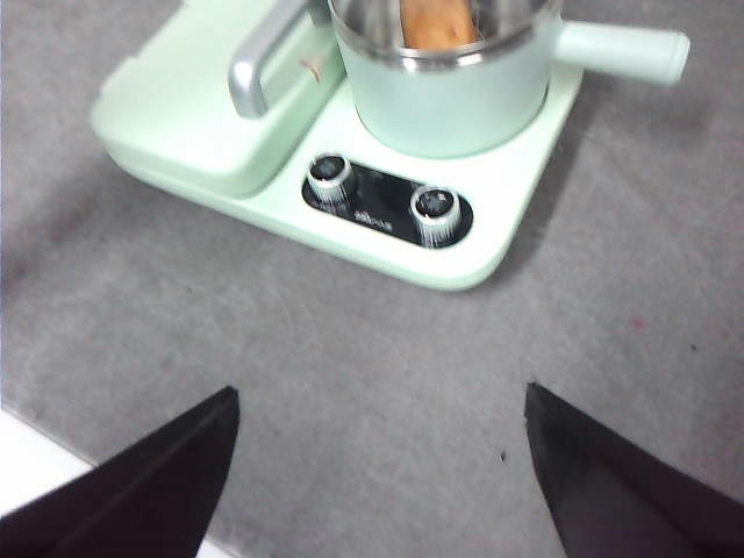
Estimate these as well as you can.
Query: What do the fingertips have to move, sideways, up/down and forward/back, to reach the steamer at (448, 98)?
Result: Right: 43 millimetres; up: 57 millimetres; forward: 257 millimetres.
